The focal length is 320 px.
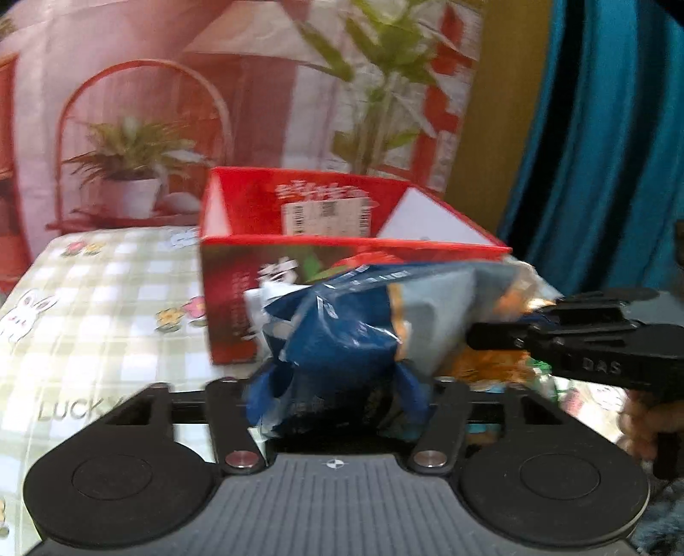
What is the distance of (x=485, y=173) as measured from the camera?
0.715m

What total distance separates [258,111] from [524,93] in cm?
65.5

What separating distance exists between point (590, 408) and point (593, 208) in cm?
53.9

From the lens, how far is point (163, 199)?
57.2 cm

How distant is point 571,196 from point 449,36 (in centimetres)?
48.5

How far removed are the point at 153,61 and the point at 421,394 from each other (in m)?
0.656

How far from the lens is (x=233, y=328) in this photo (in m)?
0.255

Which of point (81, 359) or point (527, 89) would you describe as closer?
point (81, 359)

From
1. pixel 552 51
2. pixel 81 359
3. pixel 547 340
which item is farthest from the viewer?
pixel 552 51

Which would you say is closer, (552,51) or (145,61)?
(145,61)

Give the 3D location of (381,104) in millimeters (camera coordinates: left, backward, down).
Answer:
(-92, -571, -358)

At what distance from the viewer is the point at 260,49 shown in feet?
1.507

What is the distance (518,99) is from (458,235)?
0.568 m

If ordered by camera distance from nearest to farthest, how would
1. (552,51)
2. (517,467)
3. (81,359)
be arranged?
(517,467) < (81,359) < (552,51)

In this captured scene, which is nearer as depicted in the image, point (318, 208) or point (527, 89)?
point (318, 208)

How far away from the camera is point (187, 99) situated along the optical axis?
1.572ft

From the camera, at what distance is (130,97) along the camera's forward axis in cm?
43.7

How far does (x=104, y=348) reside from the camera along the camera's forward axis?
10.38 inches

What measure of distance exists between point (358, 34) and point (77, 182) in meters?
0.647

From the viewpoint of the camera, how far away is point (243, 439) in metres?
0.065

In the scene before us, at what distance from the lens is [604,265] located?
0.568 meters

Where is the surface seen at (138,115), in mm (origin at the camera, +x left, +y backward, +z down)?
(375, -463, -319)

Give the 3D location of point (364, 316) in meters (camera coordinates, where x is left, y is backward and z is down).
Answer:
(-0.011, -0.129, 0.014)
